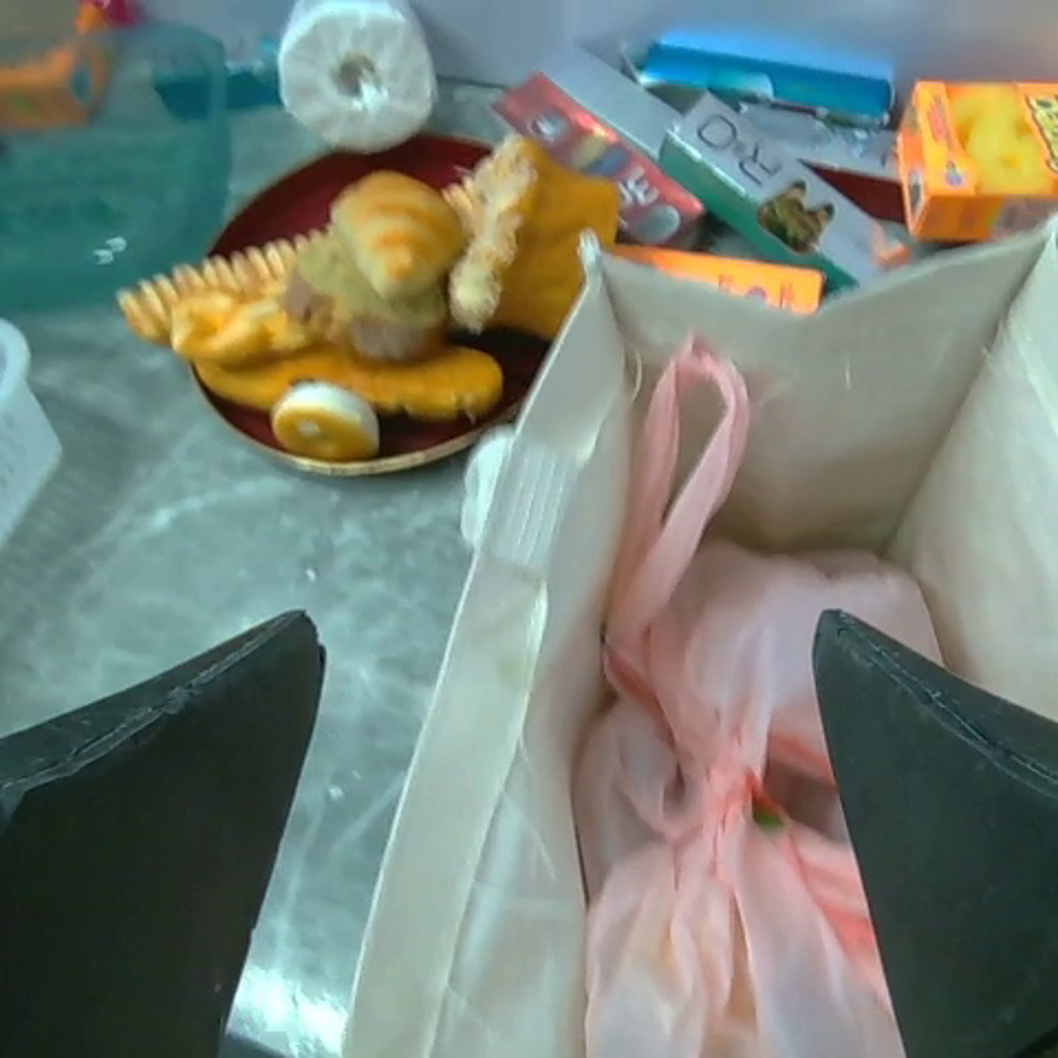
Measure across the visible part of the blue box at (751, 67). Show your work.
Physical span: about 18.9 cm
Edges: (649, 48), (893, 95)
Span in the image = sqrt((893 - 649)^2 + (95 - 48)^2) = 248 px
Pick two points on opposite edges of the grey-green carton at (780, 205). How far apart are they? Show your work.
Physical span: about 6.2 cm
Edges: (751, 243), (810, 168)
Span in the image = sqrt((810 - 751)^2 + (243 - 168)^2) = 95 px
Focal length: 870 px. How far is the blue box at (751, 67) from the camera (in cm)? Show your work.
Depth = focal length * physical span / span in the image = 870 * 18.9 / 248 = 66.3 cm
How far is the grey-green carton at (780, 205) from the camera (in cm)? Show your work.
Depth = focal length * physical span / span in the image = 870 * 6.2 / 95 = 56.8 cm
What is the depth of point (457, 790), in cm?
23.6
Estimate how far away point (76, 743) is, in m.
0.089
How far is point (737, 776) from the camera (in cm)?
29.4
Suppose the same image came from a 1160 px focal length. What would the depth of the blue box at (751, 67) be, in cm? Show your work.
Depth = focal length * physical span / span in the image = 1160 * 18.9 / 248 = 88.4 cm
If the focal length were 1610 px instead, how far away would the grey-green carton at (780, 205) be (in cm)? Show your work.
Depth = focal length * physical span / span in the image = 1610 * 6.2 / 95 = 105.1 cm
